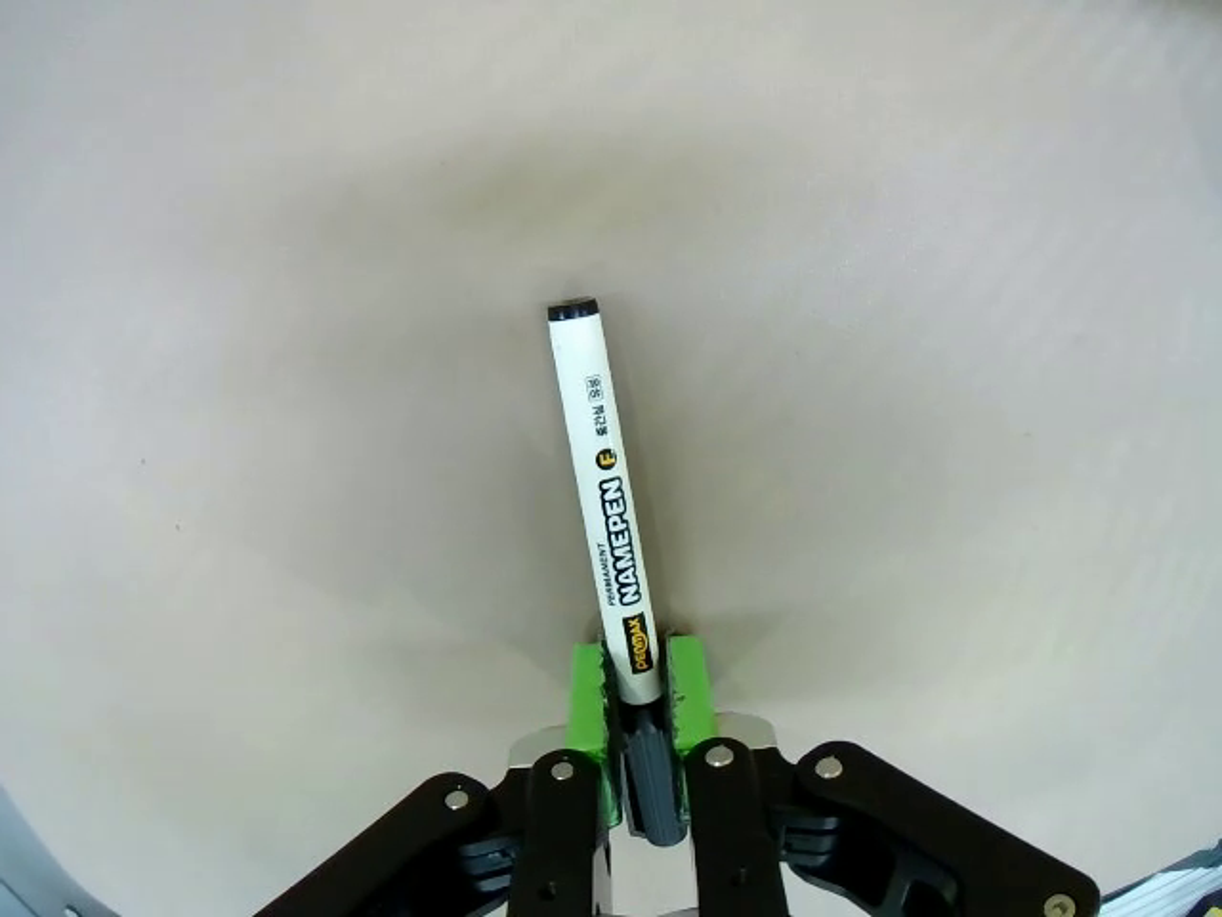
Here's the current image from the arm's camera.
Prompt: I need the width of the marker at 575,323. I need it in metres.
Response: It measures about 0.011 metres.

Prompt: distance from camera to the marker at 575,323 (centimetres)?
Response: About 12.6 centimetres from the camera.

